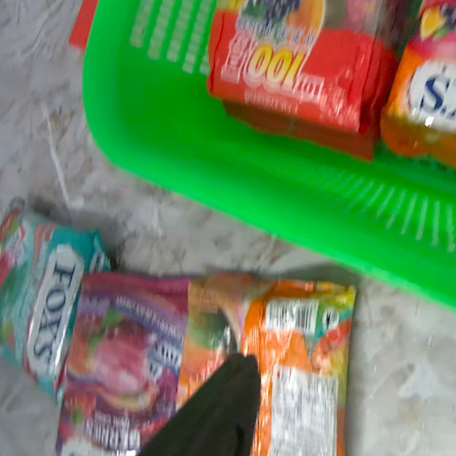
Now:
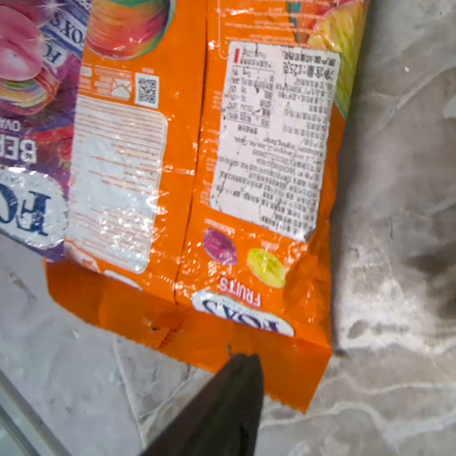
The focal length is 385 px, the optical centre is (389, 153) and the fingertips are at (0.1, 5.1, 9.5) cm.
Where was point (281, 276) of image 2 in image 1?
out of view
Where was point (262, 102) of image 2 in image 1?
[296, 405]
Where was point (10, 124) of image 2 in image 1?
[122, 422]
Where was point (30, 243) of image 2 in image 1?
out of view
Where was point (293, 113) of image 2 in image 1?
[315, 413]
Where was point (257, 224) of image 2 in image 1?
out of view
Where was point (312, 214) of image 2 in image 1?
out of view
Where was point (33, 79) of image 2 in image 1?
[140, 390]
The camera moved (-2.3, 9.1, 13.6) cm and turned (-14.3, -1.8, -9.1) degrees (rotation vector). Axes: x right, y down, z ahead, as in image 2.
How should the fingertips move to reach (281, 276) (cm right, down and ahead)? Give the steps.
Same point in image 1: out of view, so can't triangulate
Depth ≈ 13.4 cm
Right of the camera ≈ -3.8 cm
Down from the camera ≈ 4.0 cm
Offset = (right, down, depth) − fingertips = (-3.8, 4.0, 13.4) − (0.1, 5.1, 9.5) = (-3.9, -1.1, 3.9) cm
Between the fingers? no
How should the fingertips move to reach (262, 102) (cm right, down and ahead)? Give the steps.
Same point in image 1: (296, 405)
Lens distortion: small, but non-square pixels can throw off triangulation
Depth ≈ 13.9 cm
Right of the camera = (x − centre x) × depth / focal length = (262 − 389) × 13.9 / 385 = -4.6 cm
Down from the camera = (y − centre y) × depth / focal length = (102 − 153) × 13.9 / 385 = -1.8 cm
Offset = (right, down, depth) − fingertips = (-4.6, -1.8, 13.9) − (0.1, 5.1, 9.5) = (-4.7, -6.9, 4.4) cm
Between the fingers? no
